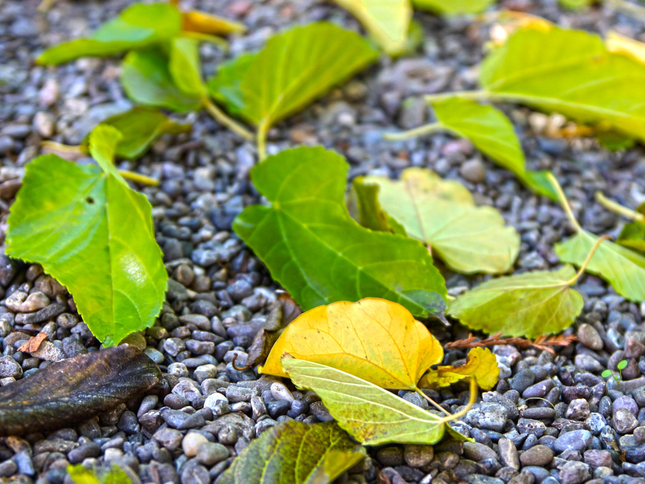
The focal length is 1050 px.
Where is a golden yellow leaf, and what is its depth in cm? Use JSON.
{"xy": [360, 343], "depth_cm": 31.8}
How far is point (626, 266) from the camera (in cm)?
37.0
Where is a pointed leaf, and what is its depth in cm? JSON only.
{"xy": [598, 92], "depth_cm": 41.0}
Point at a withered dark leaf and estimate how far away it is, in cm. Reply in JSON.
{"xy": [61, 392], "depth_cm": 30.7}
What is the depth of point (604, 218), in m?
0.401
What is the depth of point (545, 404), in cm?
33.0
